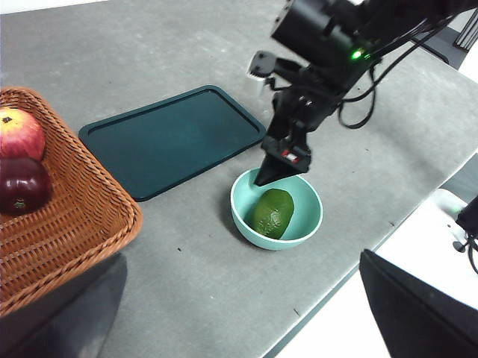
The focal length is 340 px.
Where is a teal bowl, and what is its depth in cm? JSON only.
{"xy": [306, 219], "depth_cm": 44.6}
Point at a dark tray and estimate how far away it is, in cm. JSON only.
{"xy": [154, 145], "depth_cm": 51.9}
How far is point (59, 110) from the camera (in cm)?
53.2
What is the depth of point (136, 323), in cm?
35.7
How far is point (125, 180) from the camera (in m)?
0.467
